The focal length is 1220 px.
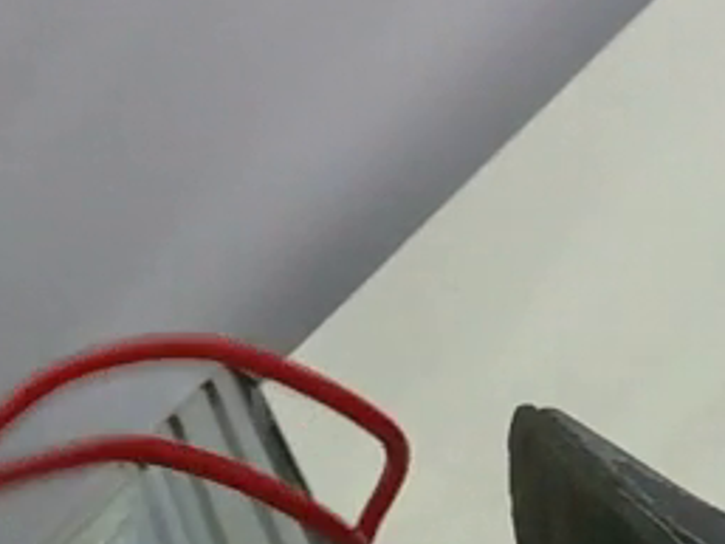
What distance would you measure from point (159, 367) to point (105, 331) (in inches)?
1.73

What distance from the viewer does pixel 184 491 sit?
664mm

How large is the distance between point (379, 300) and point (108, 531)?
0.208 meters

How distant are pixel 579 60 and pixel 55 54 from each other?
29.0 cm

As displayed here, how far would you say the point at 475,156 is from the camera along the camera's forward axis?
70.0 centimetres

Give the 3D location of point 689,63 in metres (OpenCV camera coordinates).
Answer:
(0.153, -0.099, 0.598)

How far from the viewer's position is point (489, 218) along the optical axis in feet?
2.061

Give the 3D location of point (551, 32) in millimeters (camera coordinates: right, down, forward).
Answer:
(100, -130, 677)

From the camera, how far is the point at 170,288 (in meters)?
0.675

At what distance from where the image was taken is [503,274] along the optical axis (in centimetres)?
59.8

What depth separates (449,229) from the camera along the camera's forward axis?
64.2cm

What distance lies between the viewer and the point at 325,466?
1.982 feet

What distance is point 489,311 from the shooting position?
0.590 m

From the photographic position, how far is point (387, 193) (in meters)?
0.693

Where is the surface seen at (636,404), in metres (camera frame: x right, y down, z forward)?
(0.108, 0.054, 0.504)

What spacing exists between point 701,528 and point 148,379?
0.618m
